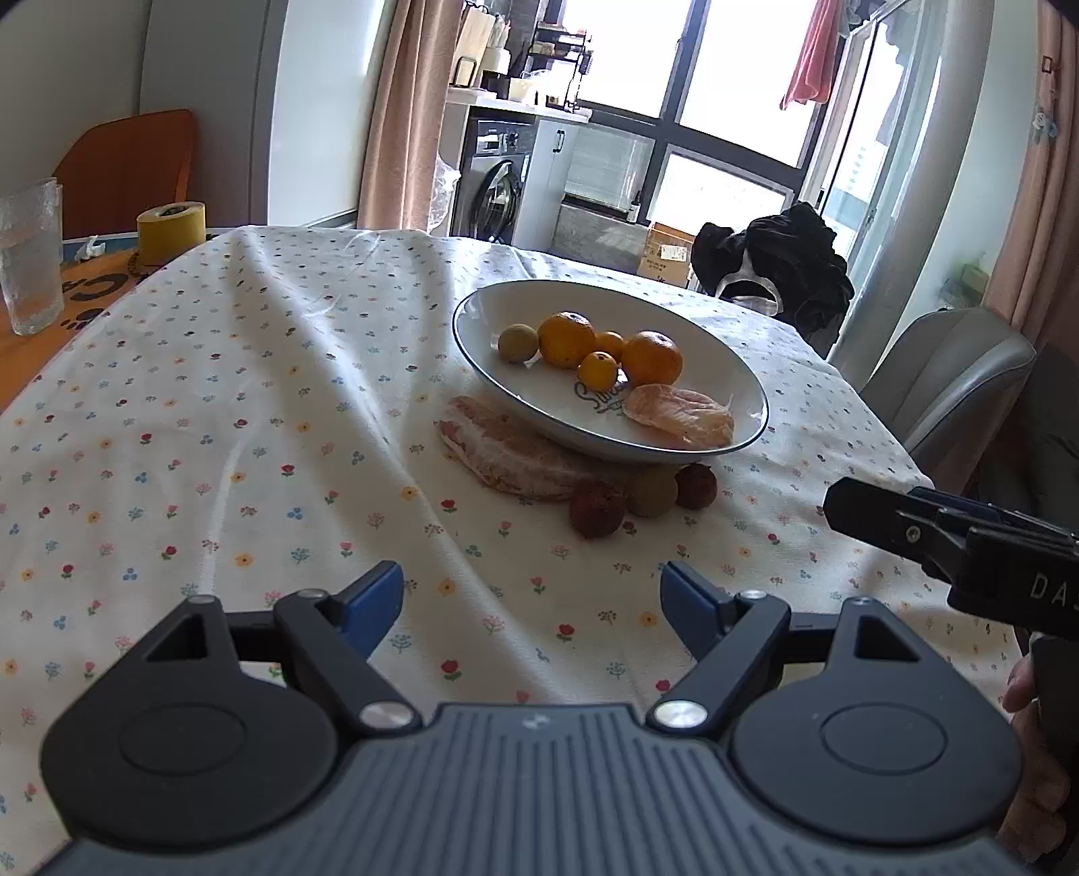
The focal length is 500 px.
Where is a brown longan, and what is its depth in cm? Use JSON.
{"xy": [517, 341], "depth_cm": 31.8}
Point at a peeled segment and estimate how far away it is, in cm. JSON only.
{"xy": [680, 416], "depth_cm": 28.1}
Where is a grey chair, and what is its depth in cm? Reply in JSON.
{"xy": [943, 367], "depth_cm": 88.5}
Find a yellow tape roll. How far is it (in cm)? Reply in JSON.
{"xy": [169, 229], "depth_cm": 37.1}
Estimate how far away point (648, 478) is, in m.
0.24
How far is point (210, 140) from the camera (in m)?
0.74
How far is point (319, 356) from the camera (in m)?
0.28
